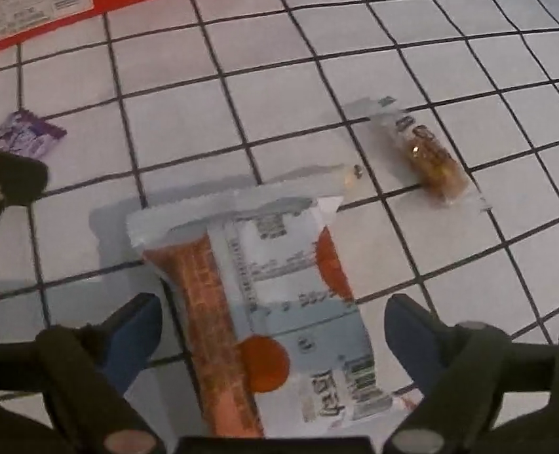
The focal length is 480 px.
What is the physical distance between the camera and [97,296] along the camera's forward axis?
16.5 cm

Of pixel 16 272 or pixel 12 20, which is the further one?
pixel 12 20

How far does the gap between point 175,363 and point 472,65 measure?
20.4 cm

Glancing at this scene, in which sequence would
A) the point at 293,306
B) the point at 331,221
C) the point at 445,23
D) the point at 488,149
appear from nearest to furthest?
the point at 293,306, the point at 331,221, the point at 488,149, the point at 445,23

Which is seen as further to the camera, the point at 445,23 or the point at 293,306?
the point at 445,23

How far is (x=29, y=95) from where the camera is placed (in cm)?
19.3

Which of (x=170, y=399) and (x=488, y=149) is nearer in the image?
(x=170, y=399)

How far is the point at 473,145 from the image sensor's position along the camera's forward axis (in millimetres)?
213

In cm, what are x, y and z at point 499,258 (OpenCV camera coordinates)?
(9.3, 1.4, 19.1)

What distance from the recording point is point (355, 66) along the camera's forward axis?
0.221 meters

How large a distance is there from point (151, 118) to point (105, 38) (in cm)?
5.5

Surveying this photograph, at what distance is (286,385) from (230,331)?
0.90 inches

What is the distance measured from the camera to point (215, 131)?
197mm

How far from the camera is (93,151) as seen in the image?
0.612ft

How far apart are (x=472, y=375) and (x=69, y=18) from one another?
0.227 metres

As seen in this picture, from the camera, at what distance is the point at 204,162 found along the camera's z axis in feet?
0.626

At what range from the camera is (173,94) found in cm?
20.2

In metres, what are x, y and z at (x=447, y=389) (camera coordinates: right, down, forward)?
(0.026, 0.026, 0.070)

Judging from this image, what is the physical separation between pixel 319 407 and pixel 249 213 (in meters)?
0.065

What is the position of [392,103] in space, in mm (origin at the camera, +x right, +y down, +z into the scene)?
(52, -56, 215)

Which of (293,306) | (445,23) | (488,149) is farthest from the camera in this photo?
(445,23)

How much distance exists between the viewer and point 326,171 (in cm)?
19.6

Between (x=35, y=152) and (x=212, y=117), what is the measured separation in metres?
0.076
